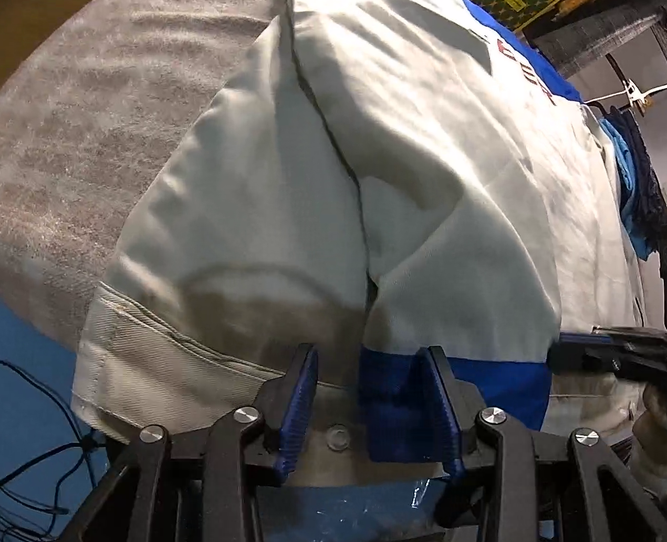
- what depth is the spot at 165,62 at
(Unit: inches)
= 5.6
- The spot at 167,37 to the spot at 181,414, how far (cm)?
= 21.4
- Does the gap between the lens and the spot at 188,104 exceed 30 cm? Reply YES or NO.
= NO
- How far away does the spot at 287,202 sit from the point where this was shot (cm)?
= 14.1
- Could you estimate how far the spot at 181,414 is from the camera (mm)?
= 104
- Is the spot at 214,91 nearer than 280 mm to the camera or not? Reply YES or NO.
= YES
